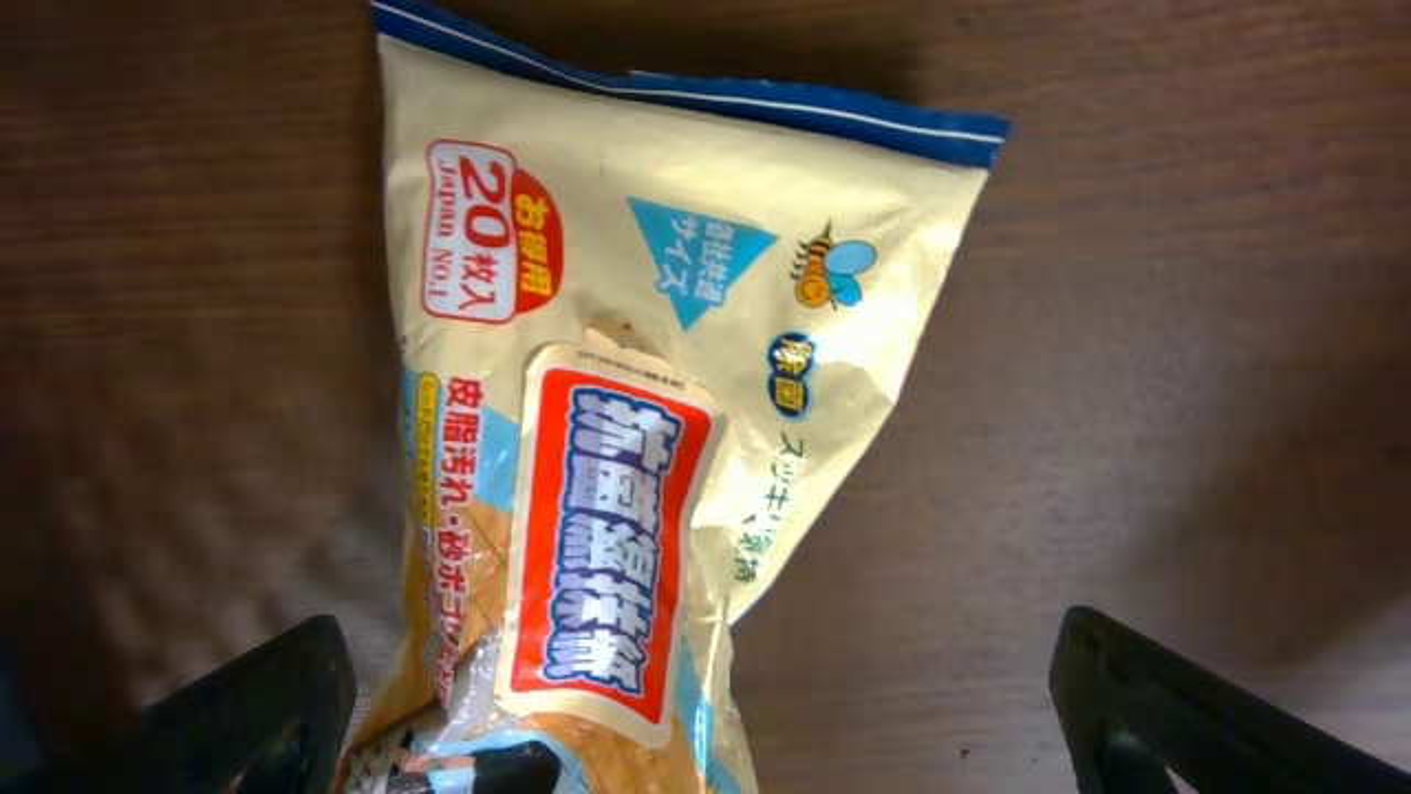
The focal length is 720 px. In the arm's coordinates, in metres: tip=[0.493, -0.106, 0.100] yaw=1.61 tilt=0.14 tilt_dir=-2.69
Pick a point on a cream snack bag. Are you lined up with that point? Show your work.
Cream snack bag: pixel (664, 420)
Spot straight below the gripper: (719, 476)
Offset right in the image ≈ -0.012 m
Offset up in the image ≈ 0.008 m
Image right, in the arm's axes = (cos(yaw), sin(yaw)) = (cos(1.61), sin(1.61)) = (-0.039, 0.999)
Image up, in the arm's axes = (-sin(yaw), cos(yaw)) = (-0.999, -0.039)
Move = offset right × image right + offset up × image up = -0.012 × (-0.039, 0.999) + 0.008 × (-0.999, -0.039) = (-0.008, -0.012) m
Goal = tip + move = (0.493, -0.106) + (-0.008, -0.012) = (0.485, -0.118) m
Length of the move = √((-0.008)² + (-0.012)²) = 0.014 m
Lined up (within 0.02 m)? 0.014 < 0.02, so yes
